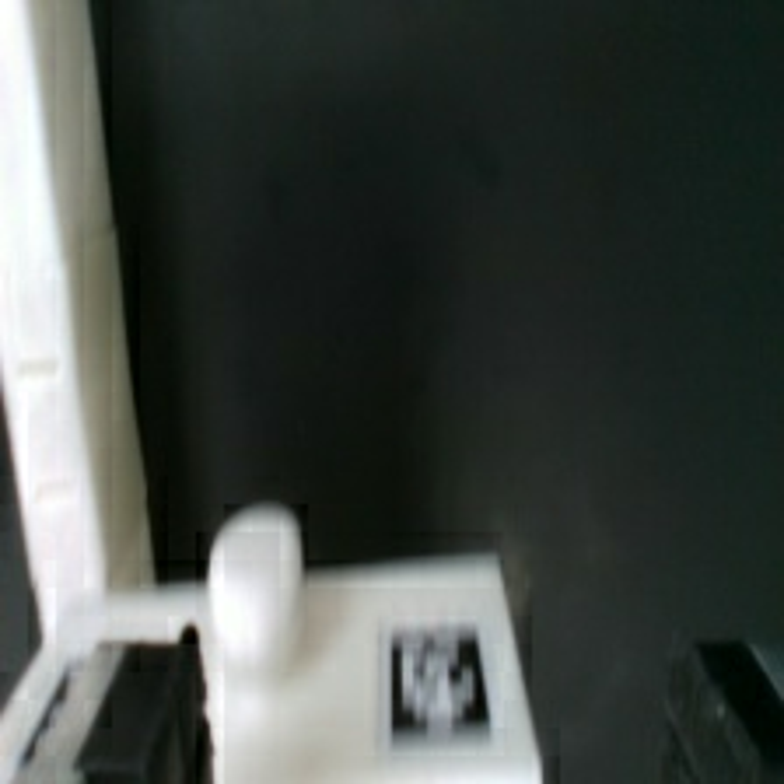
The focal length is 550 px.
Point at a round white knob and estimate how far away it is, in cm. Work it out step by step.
Location: (253, 582)
Edges: (208, 588), (299, 588)
Apparent size = 299 − 208 = 91 px
True size ≈ 1.8 cm
Depth = focal length × true size / apparent size = 550 × 1.8 / 91 = 10.9 cm
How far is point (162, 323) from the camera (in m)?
0.18
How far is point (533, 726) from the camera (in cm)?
20.8
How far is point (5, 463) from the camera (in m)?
0.19
